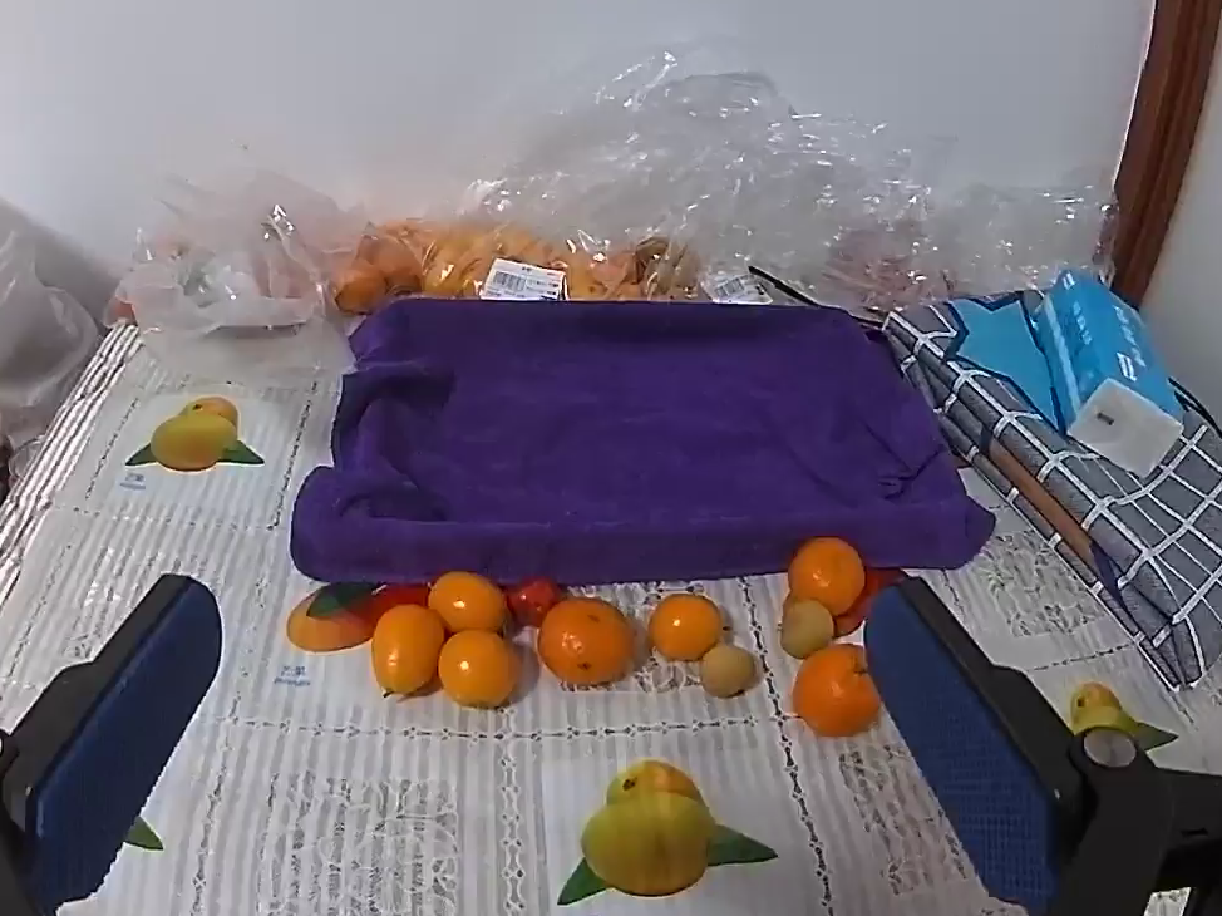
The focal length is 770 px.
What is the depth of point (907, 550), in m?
0.38
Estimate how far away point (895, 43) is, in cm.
58.0
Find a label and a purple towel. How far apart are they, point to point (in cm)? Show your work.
Label: pixel (511, 281), depth ≈ 56.8 cm
Purple towel: pixel (511, 441), depth ≈ 45.3 cm
Difference in the image plane ≈ 10.6 cm
Depth difference = 56.8 - 45.3 = 11.5 cm
Total distance = √(difference in the image plane² + depth difference²) = √(10.6² + 11.5²) = 15.6 cm
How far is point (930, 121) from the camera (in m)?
0.62
